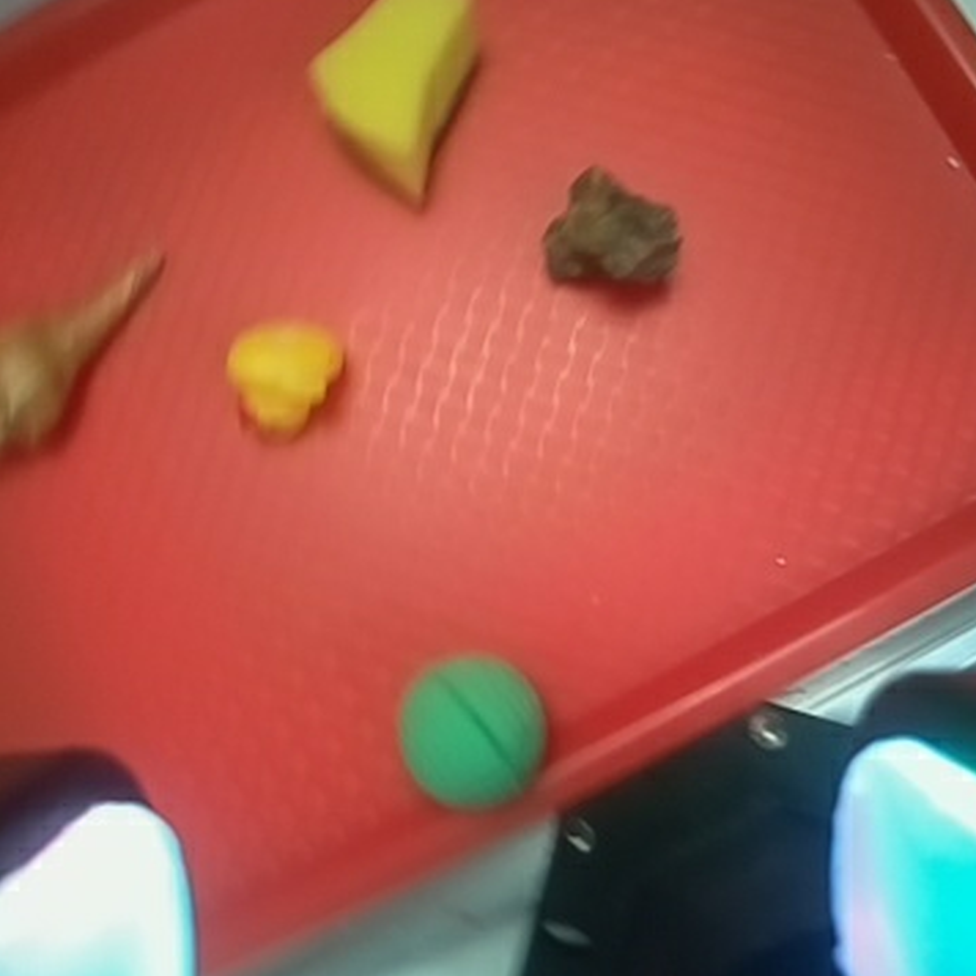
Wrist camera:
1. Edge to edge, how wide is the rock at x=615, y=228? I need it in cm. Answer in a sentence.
In reality, the rock at x=615, y=228 is 3.6 centimetres wide.
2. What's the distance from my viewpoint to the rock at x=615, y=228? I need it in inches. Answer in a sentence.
The distance from the camera to the rock at x=615, y=228 is 9.6 inches.
